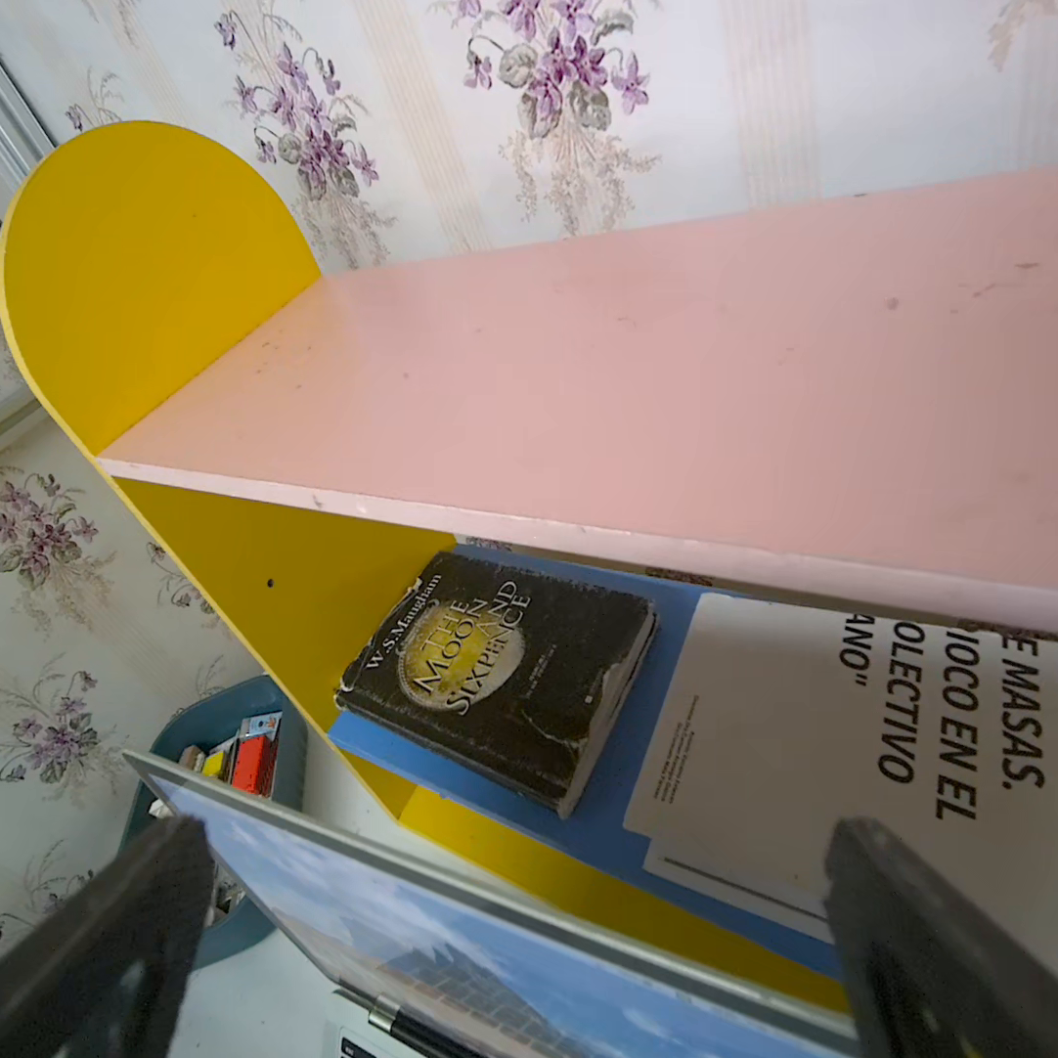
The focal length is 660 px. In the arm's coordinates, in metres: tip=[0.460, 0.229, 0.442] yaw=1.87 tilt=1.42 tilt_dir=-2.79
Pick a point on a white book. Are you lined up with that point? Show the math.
White book: at (908, 788)
Spot straight below the gripper: (573, 951)
Offset right in the picture ≈ 0.113 m
Offset up in the picture ≈ 0.127 m
Picture right, in the arm's axes = (cos(yaw), sin(yaw)) = (cos(1.87), sin(1.87)) = (-0.295, 0.956)
Picture up, in the arm's axes = (-sin(yaw), cos(yaw)) = (-0.956, -0.295)
Move = offset right × picture right + offset up × picture up = 0.113 × (-0.295, 0.956) + 0.127 × (-0.956, -0.295) = (-0.155, 0.071) m
New position = tip + move = (0.460, 0.229) + (-0.155, 0.071) = (0.305, 0.300) m
Distance to move = √((-0.155)² + 0.071²) = 0.170 m
Lined up (within 0.02 m)? 0.170 ≥ 0.02, so no
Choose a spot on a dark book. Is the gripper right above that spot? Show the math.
Dark book: at (499, 672)
Spot straight below the gripper: (573, 951)
Offset right in the picture ≈ -0.104 m
Offset up in the picture ≈ 0.266 m
Picture right, in the arm's axes = (cos(yaw), sin(yaw)) = (cos(1.87), sin(1.87)) = (-0.295, 0.956)
Picture up, in the arm's axes = (-sin(yaw), cos(yaw)) = (-0.956, -0.295)
Move = offset right × picture right + offset up × picture up = -0.104 × (-0.295, 0.956) + 0.266 × (-0.956, -0.295) = (-0.224, -0.178) m
New position = tip + move = (0.460, 0.229) + (-0.224, -0.178) = (0.236, 0.051) m
Distance to move = √((-0.224)² + (-0.178)²) = 0.286 m
Lined up (within 0.02 m)? 0.286 ≥ 0.02, so no
